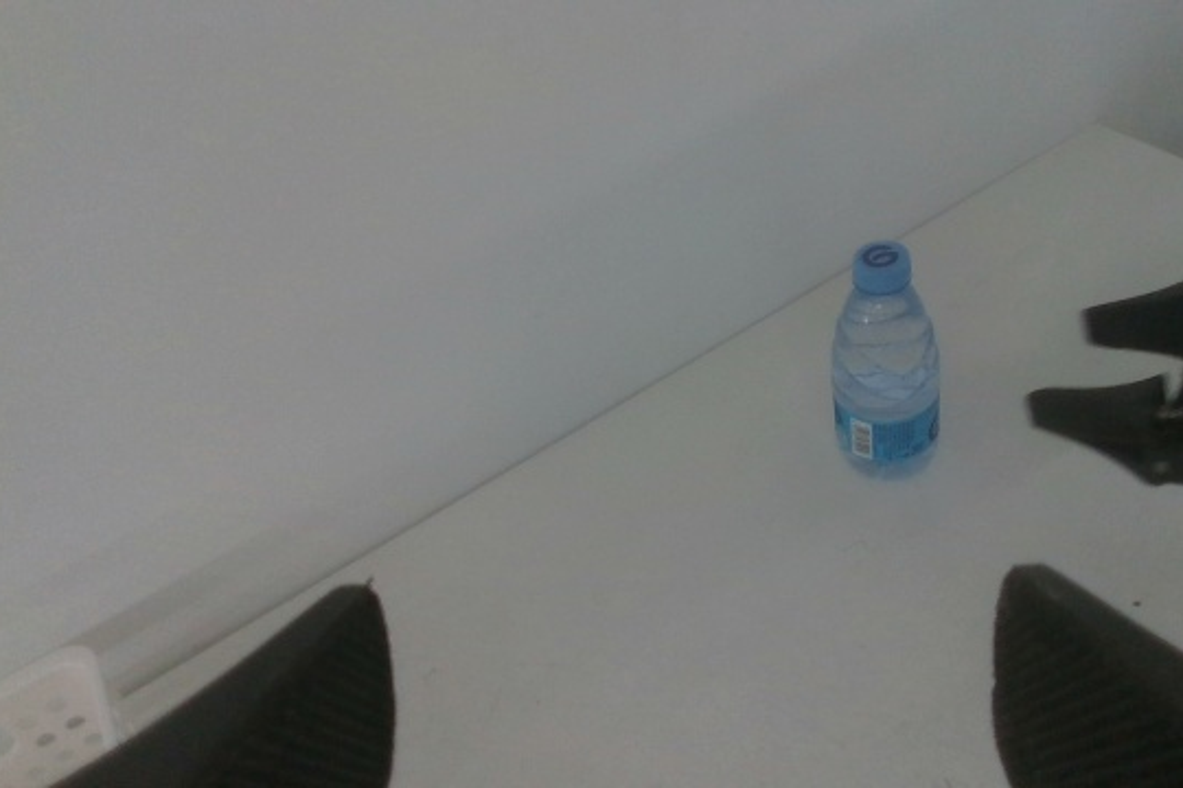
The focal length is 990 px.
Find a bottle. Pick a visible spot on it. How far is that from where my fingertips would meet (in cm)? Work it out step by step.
Where the fingertips would meet: at (692, 652), depth ≈ 11.9 cm
Bottle: at (886, 362), depth ≈ 57.2 cm
Forward = object depth - fingertip depth = 57.2 - 11.9 = 45.3 cm
Right of the fingertips ≈ 12.7 cm
Down from the fingertips ≈ -4.9 cm
Distance = sqrt(forward^2 + right^2 + down^2) = sqrt(45.3^2 + 12.7^2 + (-4.9)^2) = 47.3 cm
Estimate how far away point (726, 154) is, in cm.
68.2
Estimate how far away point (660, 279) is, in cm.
71.3
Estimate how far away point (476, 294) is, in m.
0.634
